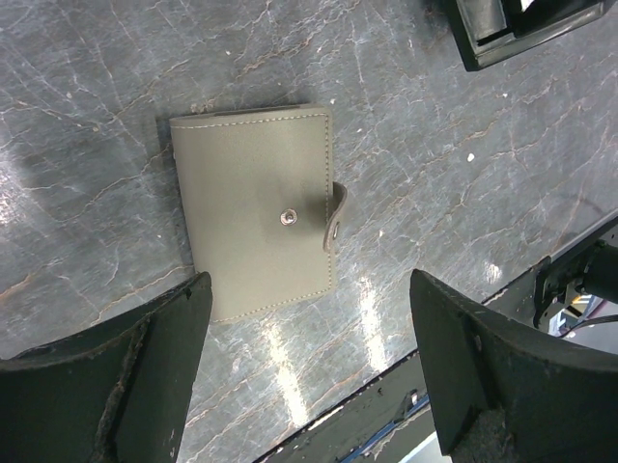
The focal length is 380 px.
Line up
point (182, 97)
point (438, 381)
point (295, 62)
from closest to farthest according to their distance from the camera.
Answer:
point (438, 381), point (182, 97), point (295, 62)

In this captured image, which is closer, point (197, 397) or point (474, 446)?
point (474, 446)

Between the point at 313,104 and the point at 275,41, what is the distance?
0.037m

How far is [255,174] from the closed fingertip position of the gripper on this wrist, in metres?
0.060

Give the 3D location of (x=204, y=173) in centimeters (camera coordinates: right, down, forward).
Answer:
(-4.9, -2.6, 16.8)

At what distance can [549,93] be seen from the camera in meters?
0.323

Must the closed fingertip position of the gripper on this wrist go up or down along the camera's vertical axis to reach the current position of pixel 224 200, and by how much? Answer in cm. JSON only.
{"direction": "up", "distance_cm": 3.5}

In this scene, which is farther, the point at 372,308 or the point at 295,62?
the point at 372,308

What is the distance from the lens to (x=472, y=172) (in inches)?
11.68

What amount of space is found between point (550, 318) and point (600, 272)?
0.242ft

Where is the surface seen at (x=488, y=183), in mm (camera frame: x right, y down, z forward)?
(144, -41, 312)

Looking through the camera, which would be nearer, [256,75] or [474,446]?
[474,446]

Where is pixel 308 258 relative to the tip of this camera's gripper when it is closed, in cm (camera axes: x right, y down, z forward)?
(-0.1, -0.5, 5.7)

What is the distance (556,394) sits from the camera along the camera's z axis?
60 mm

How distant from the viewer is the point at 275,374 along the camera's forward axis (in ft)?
0.817

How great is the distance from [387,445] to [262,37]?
0.341 meters

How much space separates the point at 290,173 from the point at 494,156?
20.4cm

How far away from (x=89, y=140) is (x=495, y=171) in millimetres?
291

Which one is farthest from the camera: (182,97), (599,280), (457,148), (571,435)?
(599,280)

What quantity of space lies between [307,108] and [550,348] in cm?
13.8

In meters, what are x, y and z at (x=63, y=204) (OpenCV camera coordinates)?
(-0.105, -0.012, 0.157)

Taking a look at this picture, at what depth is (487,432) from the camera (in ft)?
0.277

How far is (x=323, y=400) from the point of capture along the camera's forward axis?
0.282 m

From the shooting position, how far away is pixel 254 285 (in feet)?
0.647

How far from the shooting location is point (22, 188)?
0.148 metres

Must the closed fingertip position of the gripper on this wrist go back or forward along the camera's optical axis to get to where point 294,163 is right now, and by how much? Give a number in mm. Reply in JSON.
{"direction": "forward", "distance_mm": 33}

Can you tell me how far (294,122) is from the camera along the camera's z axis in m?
0.174
